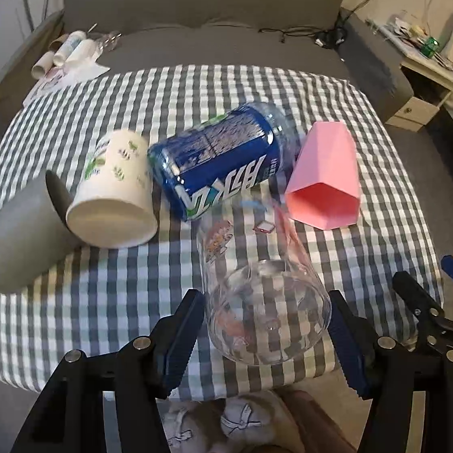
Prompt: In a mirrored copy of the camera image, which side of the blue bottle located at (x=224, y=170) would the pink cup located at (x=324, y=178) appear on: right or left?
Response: Left

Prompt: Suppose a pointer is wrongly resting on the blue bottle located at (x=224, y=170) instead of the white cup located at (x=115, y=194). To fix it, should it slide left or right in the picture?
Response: Left

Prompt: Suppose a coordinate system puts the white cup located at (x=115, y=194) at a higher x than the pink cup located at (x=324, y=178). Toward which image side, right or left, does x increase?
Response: Left

